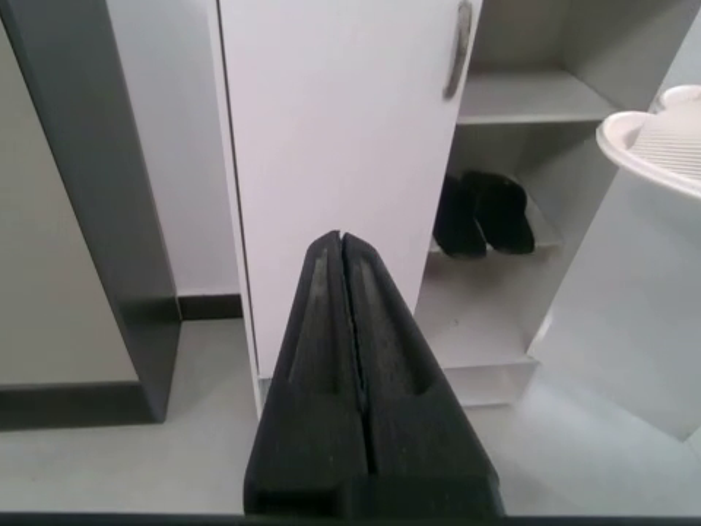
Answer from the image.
Checking: how far is the spot at pixel (x=120, y=130) from my camera right now? Measure in millimetres. About 544 mm.
Is distance camera to the spot at pixel (x=22, y=275) smaller than 290 mm? True or false? False.
Say how far the spot at pixel (x=8, y=148) is from the spot at pixel (x=22, y=275). Measure in millimetres. About 152 mm.
depth check: the spot at pixel (x=602, y=104) beyond the spot at pixel (x=151, y=237)? True or false? False.
The spot at pixel (x=552, y=205) is how far from the spot at pixel (x=602, y=104)? Measure in millimetres. About 143 mm.
is the spot at pixel (x=552, y=205) nearer to camera compared to the spot at pixel (x=8, y=148)
True or false? False.
